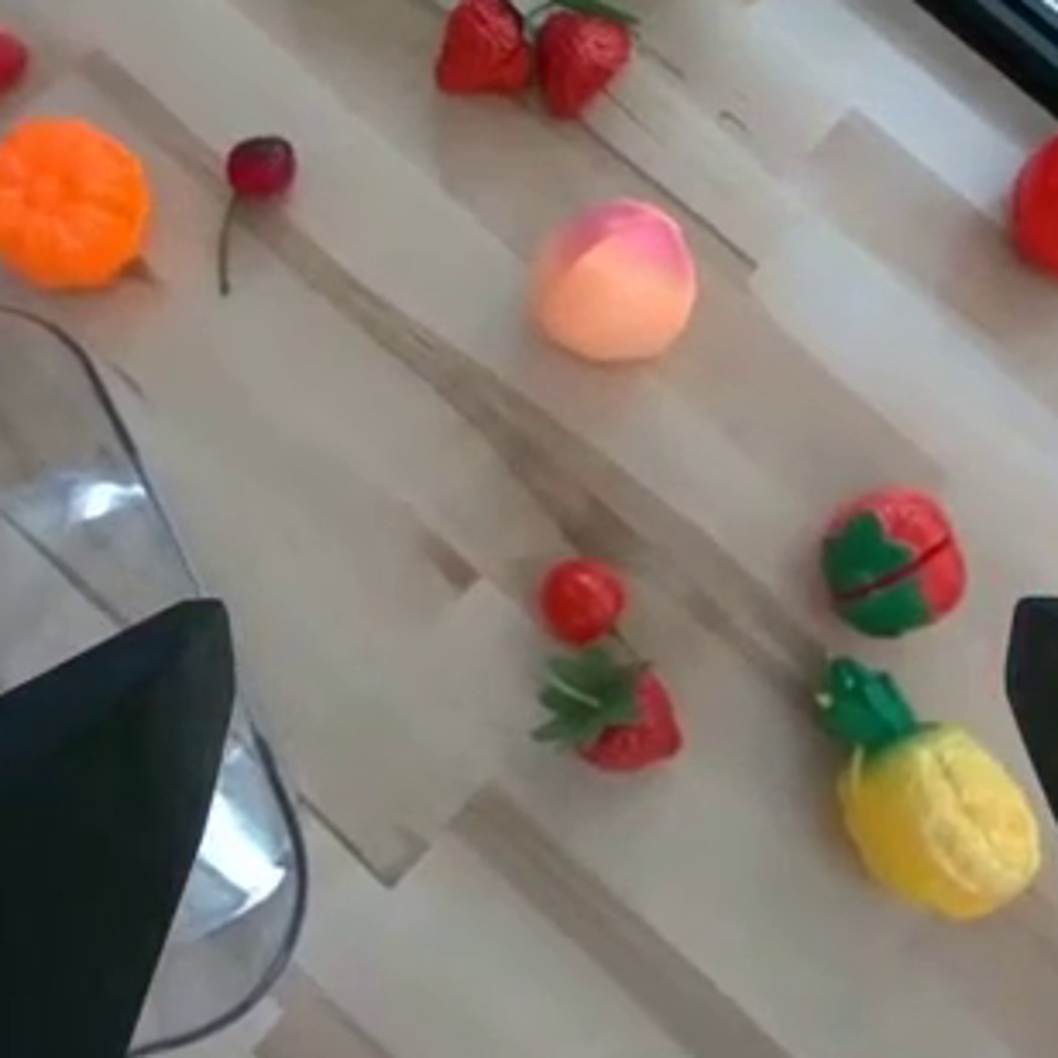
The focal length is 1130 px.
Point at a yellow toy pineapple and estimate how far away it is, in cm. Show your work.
Location: (939, 819)
Opposite edges: (857, 846), (966, 737)
Span in the image = √((966 − 857)² + (846 − 737)²) = 154 px
Actual span ≈ 4.5 cm
Depth = focal length × actual span ÷ span in the image = 1130 × 4.5 ÷ 154 = 33.0 cm
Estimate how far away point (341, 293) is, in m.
0.38
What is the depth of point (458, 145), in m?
0.39
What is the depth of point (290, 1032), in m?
0.32
